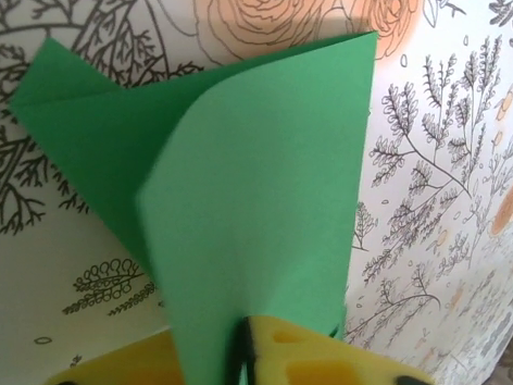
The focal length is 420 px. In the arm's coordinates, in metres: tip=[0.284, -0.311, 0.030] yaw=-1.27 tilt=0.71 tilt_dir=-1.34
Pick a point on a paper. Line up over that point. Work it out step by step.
Paper: at (238, 156)
Spot straight below the gripper: (197, 297)
Error right in the image ≈ 0.006 m
Error up in the image ≈ 0.039 m
Image right, in the arm's axes = (cos(yaw), sin(yaw)) = (cos(-1.27), sin(-1.27)) = (0.296, -0.955)
Image up, in the arm's axes = (-sin(yaw), cos(yaw)) = (0.955, 0.296)
Move = error right * image right + error up * image up = 0.006 * (0.296, -0.955) + 0.039 * (0.955, 0.296) = (0.039, 0.006) m
Goal = tip + move = (0.284, -0.311) + (0.039, 0.006) = (0.323, -0.305) m
Length of the move = sqrt(0.039^2 + 0.006^2) = 0.039 m
Lined up already (within 0.02 m)? 0.039 >= 0.02, so no
